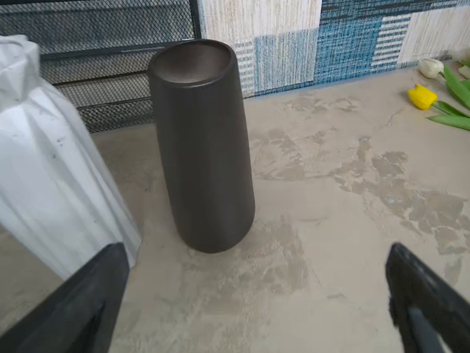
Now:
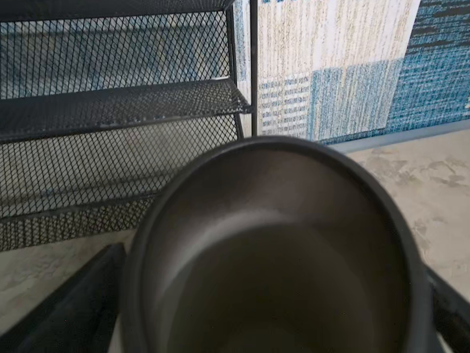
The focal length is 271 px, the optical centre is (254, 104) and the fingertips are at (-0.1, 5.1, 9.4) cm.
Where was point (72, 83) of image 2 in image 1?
[85, 44]
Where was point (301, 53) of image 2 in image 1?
[244, 24]
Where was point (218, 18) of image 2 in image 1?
out of view
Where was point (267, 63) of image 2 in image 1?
[221, 31]
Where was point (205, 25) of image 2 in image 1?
[176, 4]
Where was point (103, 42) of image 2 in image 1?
[107, 16]
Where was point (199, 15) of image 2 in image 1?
out of view
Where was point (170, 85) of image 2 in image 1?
[154, 45]
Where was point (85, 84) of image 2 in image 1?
[94, 45]
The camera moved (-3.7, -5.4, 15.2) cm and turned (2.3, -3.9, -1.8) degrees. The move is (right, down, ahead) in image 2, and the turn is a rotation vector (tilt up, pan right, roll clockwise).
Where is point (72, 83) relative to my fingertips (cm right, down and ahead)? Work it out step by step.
Same point in image 1: (85, 44)
Lens distortion: small
Without the rotation = (85, 44) rotated by (-2.3, 3.9, 1.8) degrees = (113, 53)
Disparity in x = 113 - 72 = 41 px
Pixels from centre = 113 - 254 = -141 px
Depth = (focal length × move right - pixels from centre × move ahead) / disparity = (271 × (-3.7) - (-141) × 15.2) / 41 = (-1002.7 - (-2143.2)) / 41 = 1140.5 / 41 = 27.8 cm
Right of the camera ≈ -18.6 cm
Down from the camera ≈ -2.0 cm
From the fingertips = (right, down, depth) - fingertips = (-18.6, -2.0, 27.8) - (-0.1, 5.1, 9.4) = (-18.5, -7.1, 18.4) cm
Between the fingers? no
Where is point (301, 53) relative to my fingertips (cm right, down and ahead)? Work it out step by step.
Same point in image 1: (244, 24)
Lens distortion: small
Without the rotation = (244, 24) rotated by (-2.3, 3.9, 1.8) degrees = (265, 36)
Disparity in x = 265 - 301 = -36 px
Pixels from centre = 265 - 254 = 11 px
Depth = (focal length × move right - pixels from centre × move ahead) / disparity = (271 × (-3.7) - 11 × 15.2) / (-36) = (-1002.7 - 167.2) / (-36) = -1169.9 / (-36) = 32.5 cm
Right of the camera ≈ 5.7 cm
Down from the camera ≈ -5.7 cm
From the fingertips = (right, down, depth) - fingertips = (5.7, -5.7, 32.5) - (-0.1, 5.1, 9.4) = (5.8, -10.8, 23.1) cm
Between the fingers? no
